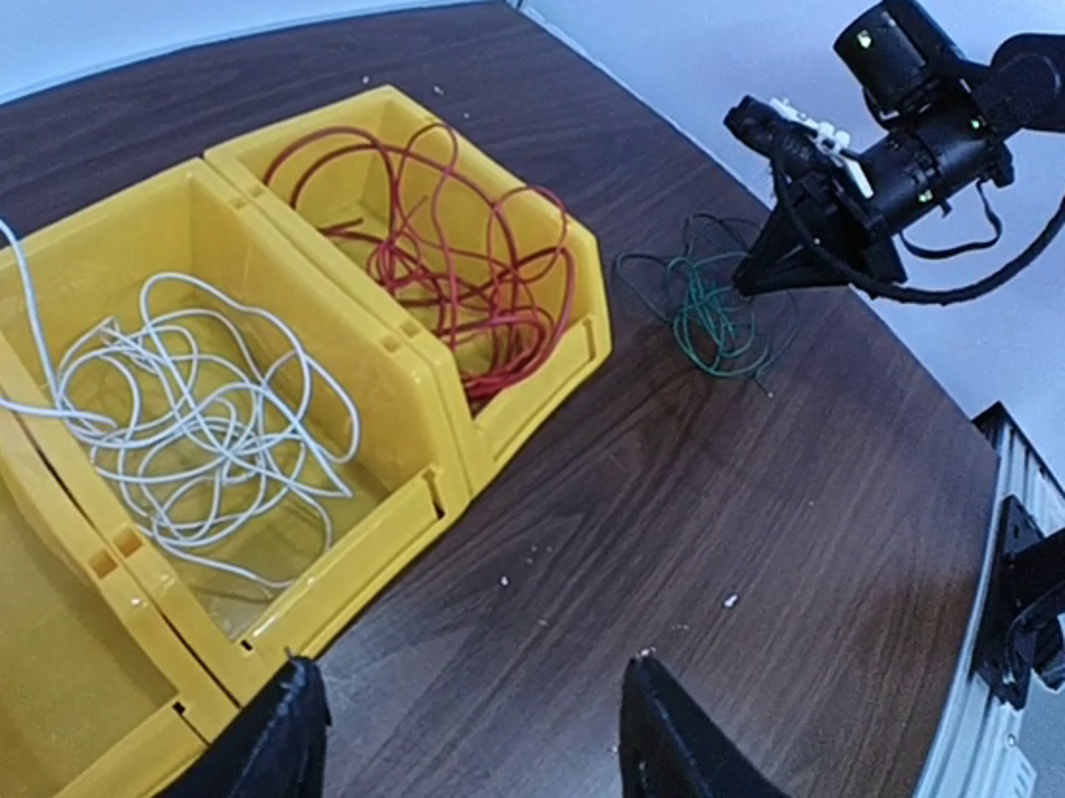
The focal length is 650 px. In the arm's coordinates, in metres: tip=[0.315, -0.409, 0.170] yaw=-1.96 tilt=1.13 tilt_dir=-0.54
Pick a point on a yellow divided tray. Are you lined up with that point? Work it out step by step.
Yellow divided tray: pixel (8, 664)
Going straight down, the gripper lands at: (345, 751)
Offset right in the image ≈ -0.133 m
Offset up in the image ≈ 0.007 m
Image right, in the arm's axes = (cos(yaw), sin(yaw)) = (cos(-1.96), sin(-1.96)) = (-0.379, -0.925)
Image up, in the arm's axes = (-sin(yaw), cos(yaw)) = (0.925, -0.379)
Move = offset right × image right + offset up × image up = -0.133 × (-0.379, -0.925) + 0.007 × (0.925, -0.379) = (0.057, 0.120) m
Goal = tip + move = (0.315, -0.409) + (0.057, 0.120) = (0.372, -0.289) m
Length of the move = √(0.057² + 0.120²) = 0.133 m
Lined up (within 0.02 m)? 0.133 ≥ 0.02, so no
